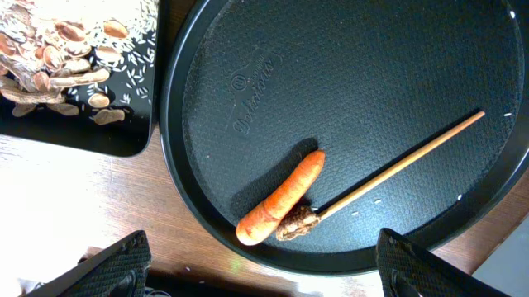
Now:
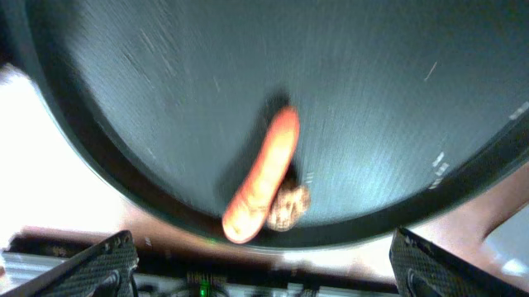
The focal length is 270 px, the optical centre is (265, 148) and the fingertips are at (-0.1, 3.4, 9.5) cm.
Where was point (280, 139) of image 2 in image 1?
[307, 170]
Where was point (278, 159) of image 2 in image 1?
[303, 186]
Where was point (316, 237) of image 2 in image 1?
[318, 265]
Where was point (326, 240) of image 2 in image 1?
[326, 269]
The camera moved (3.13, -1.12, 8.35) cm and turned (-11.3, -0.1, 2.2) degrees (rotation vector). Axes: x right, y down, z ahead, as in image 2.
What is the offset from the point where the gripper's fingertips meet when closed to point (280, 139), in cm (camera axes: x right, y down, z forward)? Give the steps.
Same point in image 1: (307, 170)
Lens distortion: small
Corrected for the turn = (307, 170) rotated by (11.3, 0.1, -2.2) degrees = (307, 115)
Disparity in x = 307 - 280 = 27 px
Pixels from centre = 307 - 265 = 42 px
Depth = (focal length × move right - pixels from centre × move ahead) / disparity = (270 × 3.13 - 42 × 8.35) / 27 = (845.1 - 350.7) / 27 = 494.4 / 27 = 18.3 cm
Right of the camera = (x - centre x) × depth / focal length = (280 - 265) × 18.3 / 270 = 1.0 cm
Down from the camera = (y - centre y) × depth / focal length = (139 - 148) × 18.3 / 270 = -0.6 cm
Offset = (right, down, depth) - fingertips = (1.0, -0.6, 18.3) - (-0.1, 3.4, 9.5) = (1.1, -4.0, 8.8) cm
Between the fingers? no
